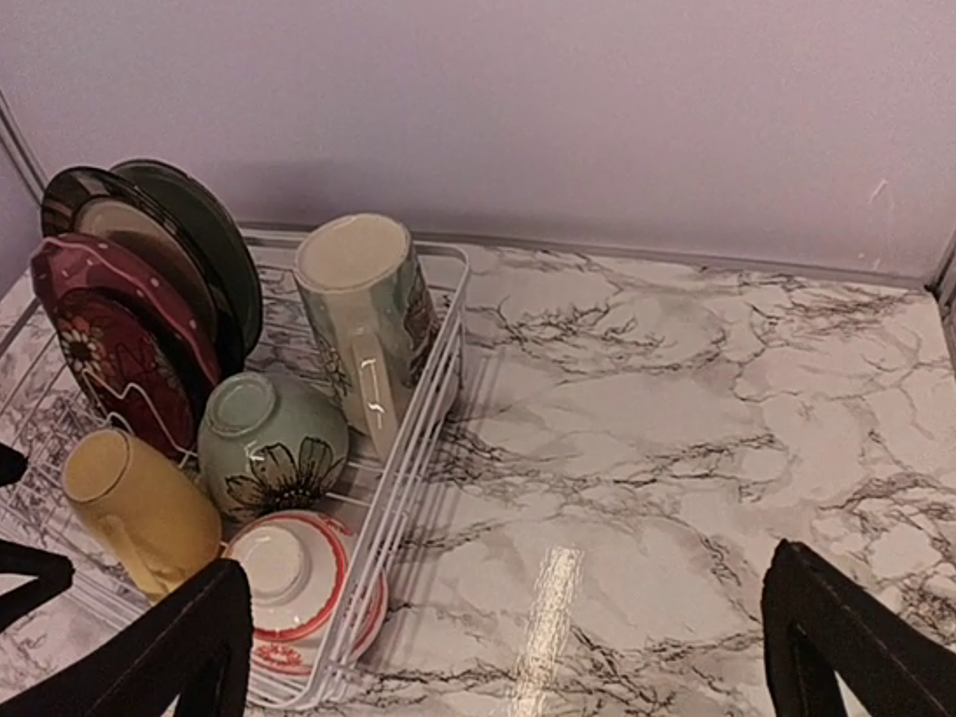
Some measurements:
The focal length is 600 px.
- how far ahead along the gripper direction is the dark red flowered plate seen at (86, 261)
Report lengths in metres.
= 0.286
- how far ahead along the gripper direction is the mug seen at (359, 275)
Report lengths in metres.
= 0.246
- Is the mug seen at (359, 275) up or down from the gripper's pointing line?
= down
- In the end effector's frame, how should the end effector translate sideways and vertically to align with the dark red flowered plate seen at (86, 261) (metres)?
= left: 0.303 / down: 0.055
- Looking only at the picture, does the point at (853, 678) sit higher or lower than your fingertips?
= lower
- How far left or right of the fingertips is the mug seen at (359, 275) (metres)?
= left: 0.079
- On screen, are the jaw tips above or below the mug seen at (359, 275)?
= below
